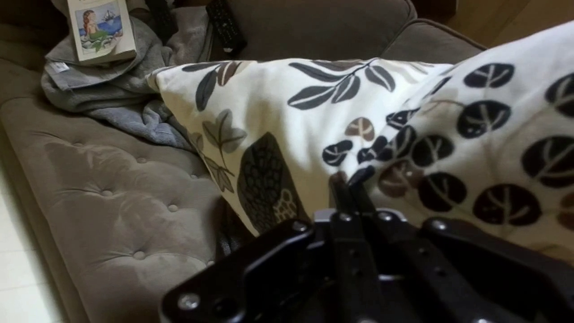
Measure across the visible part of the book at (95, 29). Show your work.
Real size ≈ 13.8 cm
Endpoints: (71, 33), (130, 25)
Size in the image = √((130 − 71)² + (33 − 25)²) = 60 px
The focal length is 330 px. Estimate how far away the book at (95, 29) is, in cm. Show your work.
Distance from the camera = focal length × real size ÷ size in the image = 330 × 13.8 ÷ 60 = 75.9 cm
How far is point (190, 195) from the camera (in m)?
0.760
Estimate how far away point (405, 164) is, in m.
0.164
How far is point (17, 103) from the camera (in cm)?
75.2
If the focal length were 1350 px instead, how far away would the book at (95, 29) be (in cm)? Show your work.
Distance from the camera = focal length × real size ÷ size in the image = 1350 × 13.8 ÷ 60 = 310.5 cm
